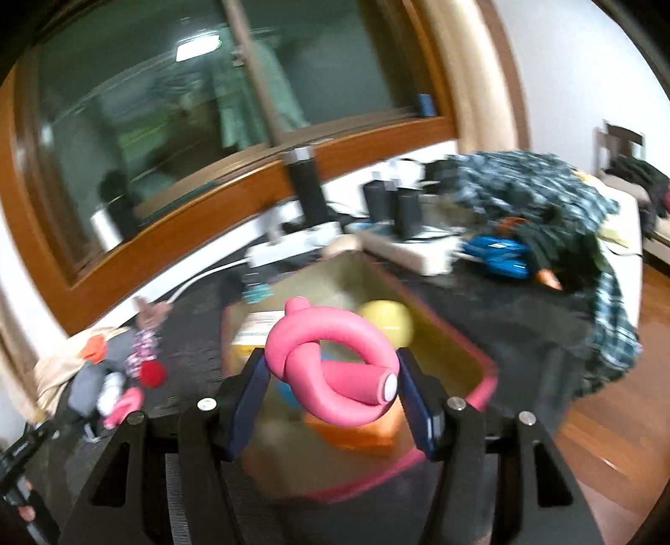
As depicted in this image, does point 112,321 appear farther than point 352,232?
Yes

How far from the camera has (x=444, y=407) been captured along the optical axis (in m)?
0.069

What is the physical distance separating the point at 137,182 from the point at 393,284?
85.5 centimetres

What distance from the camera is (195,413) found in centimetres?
6.3

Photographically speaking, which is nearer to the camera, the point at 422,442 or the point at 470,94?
the point at 422,442

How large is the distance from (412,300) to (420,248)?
0.436ft

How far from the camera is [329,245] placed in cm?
42.7

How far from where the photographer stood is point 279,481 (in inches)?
6.19

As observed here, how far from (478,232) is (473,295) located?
7.50 inches

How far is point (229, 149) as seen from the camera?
0.780 metres

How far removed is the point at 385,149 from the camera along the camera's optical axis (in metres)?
0.803

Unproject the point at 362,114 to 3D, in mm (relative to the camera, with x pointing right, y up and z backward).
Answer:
(109, 608, -859)

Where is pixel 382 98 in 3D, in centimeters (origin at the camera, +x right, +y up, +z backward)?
(20.2, 73.6, -90.0)

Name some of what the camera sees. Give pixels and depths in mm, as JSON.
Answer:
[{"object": "red-walled box", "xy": [482, 365], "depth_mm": 148}, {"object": "knotted pink foam tube", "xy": [335, 369], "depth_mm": 99}]

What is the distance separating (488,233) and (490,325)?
214mm

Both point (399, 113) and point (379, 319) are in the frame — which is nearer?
point (379, 319)

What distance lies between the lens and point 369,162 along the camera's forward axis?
78.5 centimetres

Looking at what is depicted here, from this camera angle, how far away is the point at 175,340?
1.204 feet
